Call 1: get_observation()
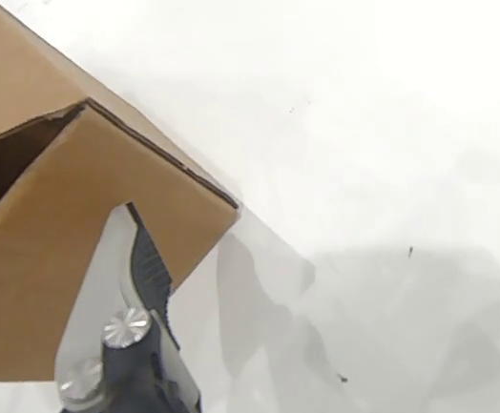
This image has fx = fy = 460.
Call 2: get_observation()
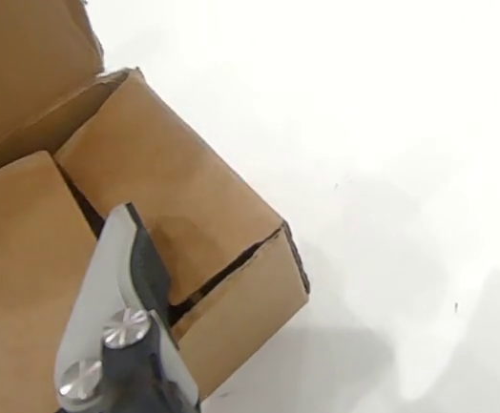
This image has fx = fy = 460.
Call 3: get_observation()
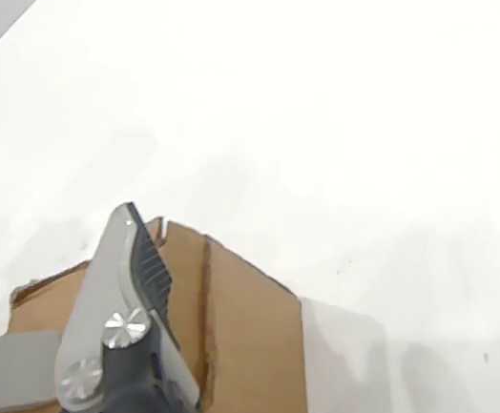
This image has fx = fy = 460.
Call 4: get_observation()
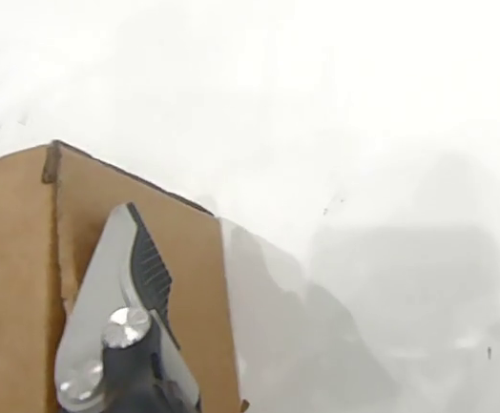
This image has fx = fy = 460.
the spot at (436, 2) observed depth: 18.6 cm
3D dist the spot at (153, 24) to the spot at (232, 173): 10.2 cm
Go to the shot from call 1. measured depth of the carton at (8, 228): 11.9 cm
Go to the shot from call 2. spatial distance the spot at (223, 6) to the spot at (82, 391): 25.9 cm
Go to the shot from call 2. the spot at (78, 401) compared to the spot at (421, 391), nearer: the spot at (78, 401)
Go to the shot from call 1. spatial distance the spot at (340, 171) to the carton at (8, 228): 10.9 cm
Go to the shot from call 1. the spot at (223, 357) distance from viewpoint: 17.0 cm
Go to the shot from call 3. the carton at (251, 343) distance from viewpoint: 17.8 cm
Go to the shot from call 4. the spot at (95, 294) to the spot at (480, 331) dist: 12.1 cm
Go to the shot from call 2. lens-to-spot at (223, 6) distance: 29.2 cm
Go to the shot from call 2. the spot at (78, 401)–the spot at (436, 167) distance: 18.3 cm
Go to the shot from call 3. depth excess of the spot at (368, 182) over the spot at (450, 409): 6.5 cm
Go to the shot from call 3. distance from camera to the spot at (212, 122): 31.6 cm
